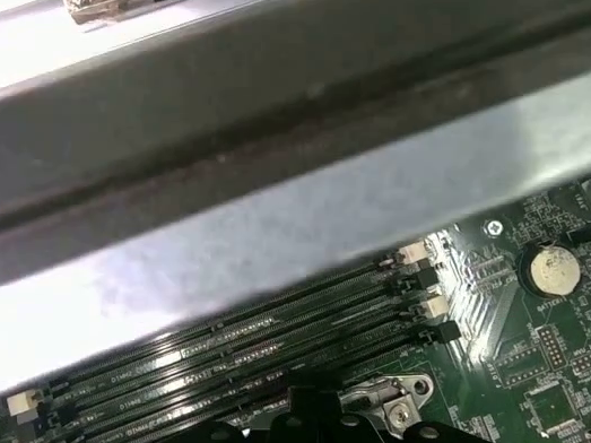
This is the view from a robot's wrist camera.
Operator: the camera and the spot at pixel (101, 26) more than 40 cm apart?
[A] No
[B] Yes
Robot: [A] No
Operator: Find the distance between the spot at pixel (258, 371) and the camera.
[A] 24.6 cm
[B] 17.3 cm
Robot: [B] 17.3 cm
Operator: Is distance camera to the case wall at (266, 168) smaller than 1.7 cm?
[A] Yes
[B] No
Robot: [B] No
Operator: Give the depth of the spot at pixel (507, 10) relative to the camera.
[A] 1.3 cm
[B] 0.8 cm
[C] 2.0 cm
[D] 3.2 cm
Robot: [D] 3.2 cm
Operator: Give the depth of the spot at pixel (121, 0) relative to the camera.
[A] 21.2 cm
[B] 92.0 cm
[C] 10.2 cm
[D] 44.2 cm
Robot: [A] 21.2 cm
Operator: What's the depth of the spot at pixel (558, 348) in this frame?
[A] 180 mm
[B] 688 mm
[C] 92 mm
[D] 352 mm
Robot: [A] 180 mm
